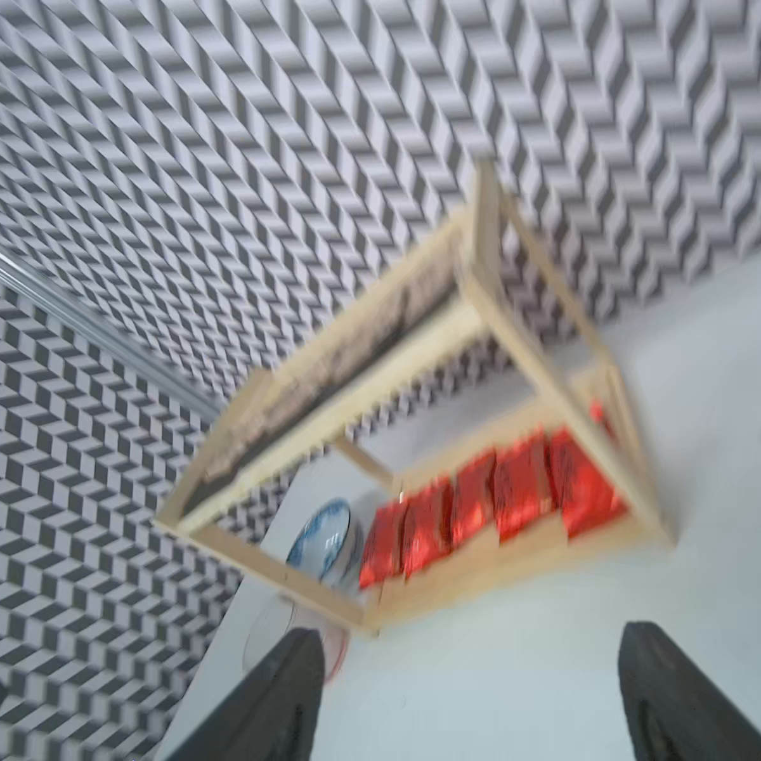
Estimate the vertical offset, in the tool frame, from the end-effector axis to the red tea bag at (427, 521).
Down 18.7 cm.
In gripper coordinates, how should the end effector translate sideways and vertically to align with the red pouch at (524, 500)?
Right 6.6 cm, down 13.0 cm.
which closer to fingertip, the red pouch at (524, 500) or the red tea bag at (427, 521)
The red pouch.
